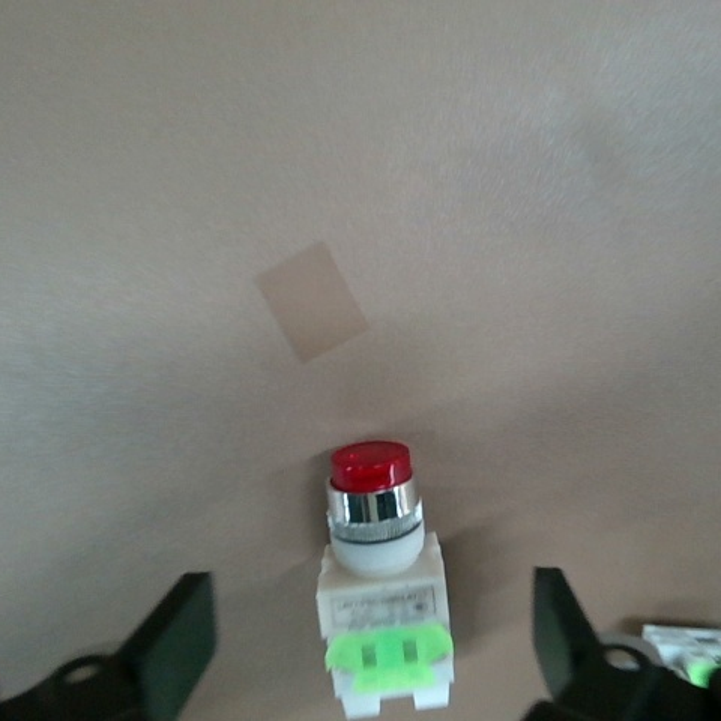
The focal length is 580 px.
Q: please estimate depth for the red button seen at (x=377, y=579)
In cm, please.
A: About 16.3 centimetres
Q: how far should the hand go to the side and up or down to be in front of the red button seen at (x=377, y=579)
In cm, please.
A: Right: 0.0 centimetres, up: 0.3 centimetres
